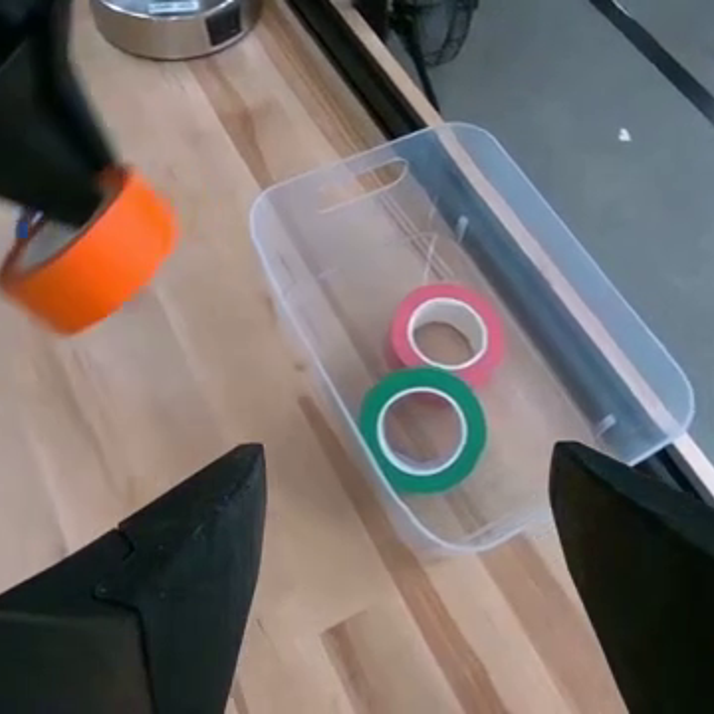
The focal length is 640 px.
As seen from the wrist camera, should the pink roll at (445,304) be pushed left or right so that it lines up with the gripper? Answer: left
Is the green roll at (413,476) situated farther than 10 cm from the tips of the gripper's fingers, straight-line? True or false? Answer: true
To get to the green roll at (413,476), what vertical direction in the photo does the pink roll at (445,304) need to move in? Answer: down
